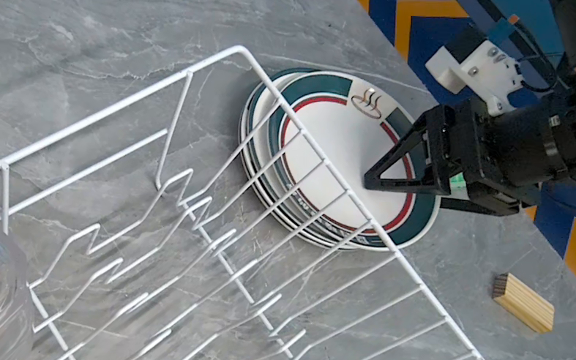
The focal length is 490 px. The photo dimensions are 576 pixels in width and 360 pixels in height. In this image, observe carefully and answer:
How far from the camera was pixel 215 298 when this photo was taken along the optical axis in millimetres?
405

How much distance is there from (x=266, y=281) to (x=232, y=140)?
5.31 inches

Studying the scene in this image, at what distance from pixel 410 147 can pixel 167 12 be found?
0.876ft

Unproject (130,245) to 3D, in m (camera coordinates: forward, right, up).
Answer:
(0.383, -0.127, -0.049)

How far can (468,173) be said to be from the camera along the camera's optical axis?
0.437 m

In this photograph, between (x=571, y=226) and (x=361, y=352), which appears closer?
(x=361, y=352)

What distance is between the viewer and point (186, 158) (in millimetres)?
452

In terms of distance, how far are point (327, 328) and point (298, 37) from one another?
315mm

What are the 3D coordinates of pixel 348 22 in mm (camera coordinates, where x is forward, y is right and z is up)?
(669, 61, 173)

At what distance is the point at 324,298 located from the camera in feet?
1.513

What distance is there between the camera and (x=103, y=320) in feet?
1.124

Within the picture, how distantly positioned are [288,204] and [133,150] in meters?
0.143

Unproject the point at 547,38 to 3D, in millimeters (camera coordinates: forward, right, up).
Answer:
(670, 265, 137)

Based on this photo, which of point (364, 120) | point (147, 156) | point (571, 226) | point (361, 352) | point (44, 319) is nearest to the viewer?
point (44, 319)

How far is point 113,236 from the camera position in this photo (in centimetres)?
35.1

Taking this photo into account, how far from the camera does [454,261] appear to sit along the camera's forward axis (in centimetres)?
57.5

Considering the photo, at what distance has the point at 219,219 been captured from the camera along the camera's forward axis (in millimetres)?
442

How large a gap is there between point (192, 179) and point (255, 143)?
0.209 feet

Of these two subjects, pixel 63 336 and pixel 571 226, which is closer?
pixel 63 336

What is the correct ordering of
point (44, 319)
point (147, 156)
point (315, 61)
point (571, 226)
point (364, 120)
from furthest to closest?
point (571, 226), point (315, 61), point (364, 120), point (147, 156), point (44, 319)

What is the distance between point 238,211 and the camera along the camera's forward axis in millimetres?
458

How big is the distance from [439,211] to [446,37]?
23.6 centimetres

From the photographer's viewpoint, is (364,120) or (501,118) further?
(364,120)
